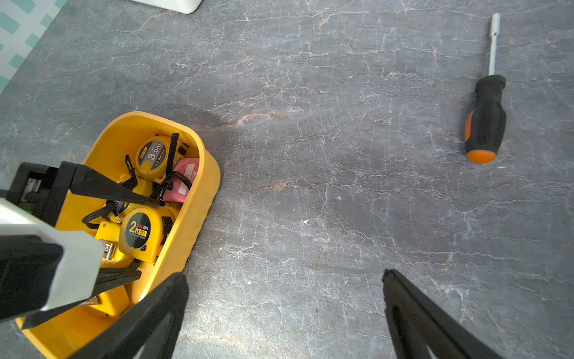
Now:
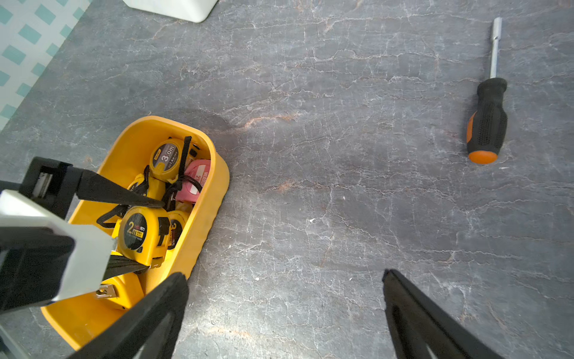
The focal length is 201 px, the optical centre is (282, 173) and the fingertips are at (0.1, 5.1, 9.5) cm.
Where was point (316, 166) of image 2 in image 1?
[310, 165]
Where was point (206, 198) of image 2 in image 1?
[195, 198]
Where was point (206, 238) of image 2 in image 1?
[195, 240]
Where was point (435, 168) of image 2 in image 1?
[432, 168]
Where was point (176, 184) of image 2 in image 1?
[166, 183]
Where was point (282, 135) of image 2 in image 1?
[275, 133]
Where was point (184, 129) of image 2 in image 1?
[171, 125]
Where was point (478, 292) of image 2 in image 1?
[475, 295]
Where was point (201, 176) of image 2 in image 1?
[190, 175]
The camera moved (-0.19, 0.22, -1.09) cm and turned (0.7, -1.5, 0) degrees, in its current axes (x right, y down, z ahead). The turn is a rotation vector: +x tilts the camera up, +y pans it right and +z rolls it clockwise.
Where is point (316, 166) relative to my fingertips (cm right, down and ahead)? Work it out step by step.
Same point in image 1: (310, 165)
Lens distortion: small
Without the rotation = (310, 165) rotated by (-0.7, 1.5, 0) degrees = (315, 167)
Shift in x = 315 − 316 = -1 px, too small to triangulate
Depth by eye ≈ 27.3 cm
Right of the camera = (x − centre x) × depth ÷ focal length = (316 − 282) × 27.3 ÷ 201 = 4.6 cm
Down from the camera = (y − centre y) × depth ÷ focal length = (166 − 173) × 27.3 ÷ 201 = -1.0 cm
Offset = (right, down, depth) − fingertips = (4.6, -1.0, 27.3) − (0.1, 5.1, 9.5) = (4.5, -6.1, 17.8) cm
Is that point where the fingertips would close? no
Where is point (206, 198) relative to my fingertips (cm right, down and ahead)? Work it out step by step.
Same point in image 1: (195, 198)
Lens distortion: small
Without the rotation = (195, 198) rotated by (-0.7, 1.5, 0) degrees = (201, 200)
Shift in x = 201 − 206 = -5 px, too small to triangulate
Depth by eye ≈ 22.9 cm
Right of the camera ≈ -8.7 cm
Down from the camera ≈ 2.6 cm
Offset = (right, down, depth) − fingertips = (-8.7, 2.6, 22.9) − (0.1, 5.1, 9.5) = (-8.8, -2.5, 13.4) cm
Is that point where the fingertips would close? no
